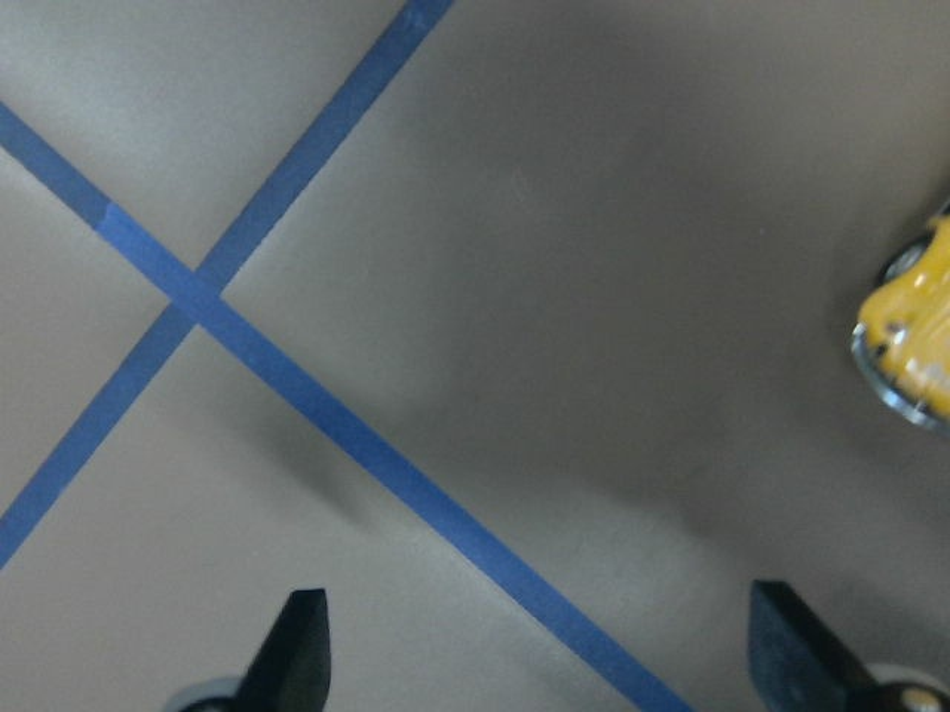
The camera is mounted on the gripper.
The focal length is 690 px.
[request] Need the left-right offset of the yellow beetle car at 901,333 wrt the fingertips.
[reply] Lining my fingers up with the yellow beetle car at 901,333 takes a sideways move of 3.4 in to the right.
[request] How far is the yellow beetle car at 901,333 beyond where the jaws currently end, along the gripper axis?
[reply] The axial distance from the jaws to the yellow beetle car at 901,333 is 0.4 in.
